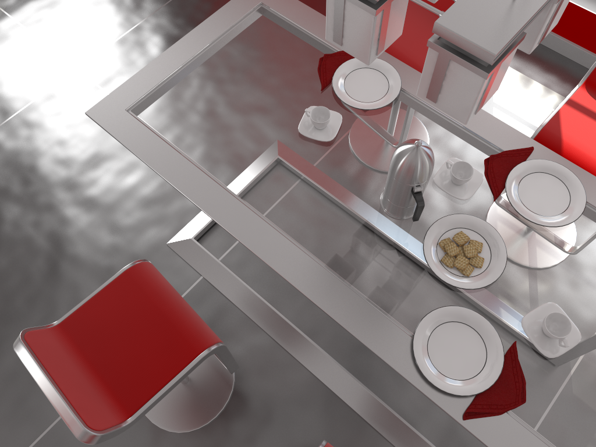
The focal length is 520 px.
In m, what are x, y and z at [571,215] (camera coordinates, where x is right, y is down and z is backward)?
(0.74, -0.02, -1.39)

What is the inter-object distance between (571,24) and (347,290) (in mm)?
2391

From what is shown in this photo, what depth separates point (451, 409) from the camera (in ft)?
3.90

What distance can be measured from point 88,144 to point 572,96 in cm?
232

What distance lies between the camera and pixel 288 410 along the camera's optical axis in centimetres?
214

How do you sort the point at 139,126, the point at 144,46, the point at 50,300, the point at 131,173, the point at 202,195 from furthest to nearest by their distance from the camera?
1. the point at 144,46
2. the point at 131,173
3. the point at 50,300
4. the point at 139,126
5. the point at 202,195

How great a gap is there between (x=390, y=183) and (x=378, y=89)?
1.46 ft

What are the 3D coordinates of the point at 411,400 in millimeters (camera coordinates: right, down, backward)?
(474, 735, -2149)

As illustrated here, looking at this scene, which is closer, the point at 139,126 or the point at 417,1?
the point at 417,1

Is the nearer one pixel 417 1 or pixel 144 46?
pixel 417 1

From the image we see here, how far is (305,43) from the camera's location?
67.4 inches

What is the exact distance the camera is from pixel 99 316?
1.58m

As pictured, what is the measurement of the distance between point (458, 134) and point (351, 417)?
1.24 m

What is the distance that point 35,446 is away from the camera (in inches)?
83.1

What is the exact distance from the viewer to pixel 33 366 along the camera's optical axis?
55.5 inches

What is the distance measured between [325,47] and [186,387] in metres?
1.47

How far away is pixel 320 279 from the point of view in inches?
52.7

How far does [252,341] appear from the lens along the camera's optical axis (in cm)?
228

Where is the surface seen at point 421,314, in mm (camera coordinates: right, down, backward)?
(309, 226, -1291)

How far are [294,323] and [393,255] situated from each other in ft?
3.43

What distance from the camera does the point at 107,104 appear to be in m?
1.62

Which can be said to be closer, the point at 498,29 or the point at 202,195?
the point at 498,29

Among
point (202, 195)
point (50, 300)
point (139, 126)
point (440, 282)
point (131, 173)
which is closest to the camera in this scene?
point (440, 282)
